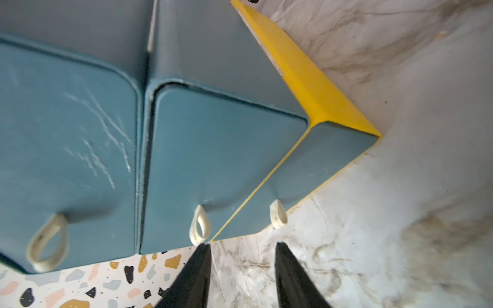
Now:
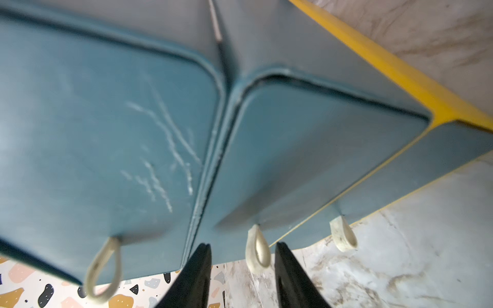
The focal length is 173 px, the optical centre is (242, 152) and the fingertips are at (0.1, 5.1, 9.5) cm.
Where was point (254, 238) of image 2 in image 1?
[196, 216]
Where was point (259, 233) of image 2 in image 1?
[202, 212]
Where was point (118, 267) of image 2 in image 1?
[64, 242]
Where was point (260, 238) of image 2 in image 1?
[202, 215]
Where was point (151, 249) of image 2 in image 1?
[102, 230]
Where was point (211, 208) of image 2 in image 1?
[153, 187]
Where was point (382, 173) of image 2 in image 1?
[295, 163]
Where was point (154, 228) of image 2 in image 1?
[100, 203]
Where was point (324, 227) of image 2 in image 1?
[267, 211]
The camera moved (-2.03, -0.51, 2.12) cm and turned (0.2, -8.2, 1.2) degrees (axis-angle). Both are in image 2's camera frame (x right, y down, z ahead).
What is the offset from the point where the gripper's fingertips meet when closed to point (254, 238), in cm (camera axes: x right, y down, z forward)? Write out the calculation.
Same point in image 1: (196, 216)
Lens distortion: small
With the camera's turn undone = (196, 216) rotated by (-0.2, 8.2, -1.2) degrees = (223, 216)
Parallax in x = 223 - 254 = -31 px
Pixels from centre = 223 - 242 = -19 px
Depth = (focal length * move right - pixels from centre * move ahead) / parallax = (173 * (-2.03) - (-19) * 2.12) / (-31) = (-351.19 - (-40.28)) / (-31) = -310.91 / (-31) = 10.0 cm
Right of the camera ~ 0.6 cm
Down from the camera ~ 4.6 cm
Offset = (right, down, depth) - fingertips = (0.6, 4.6, 10.0) - (0.1, 5.1, 9.5) = (0.5, -0.5, 0.5) cm
Is that point where the fingertips would close? maybe
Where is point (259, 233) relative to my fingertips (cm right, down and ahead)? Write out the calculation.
Same point in image 1: (202, 212)
Lens distortion: small
With the camera's turn undone = (202, 212) rotated by (-0.2, 8.2, -1.2) degrees = (229, 212)
Parallax in x = 229 - 259 = -30 px
Pixels from centre = 229 - 242 = -13 px
Depth = (focal length * move right - pixels from centre * move ahead) / parallax = (173 * (-2.03) - (-13) * 2.12) / (-30) = (-351.19 - (-27.56)) / (-30) = -323.63 / (-30) = 10.8 cm
Right of the camera ~ 1.0 cm
Down from the camera ~ 4.7 cm
Offset = (right, down, depth) - fingertips = (1.0, 4.7, 10.8) - (0.1, 5.1, 9.5) = (0.9, -0.4, 1.3) cm
Is that point where the fingertips would close? maybe
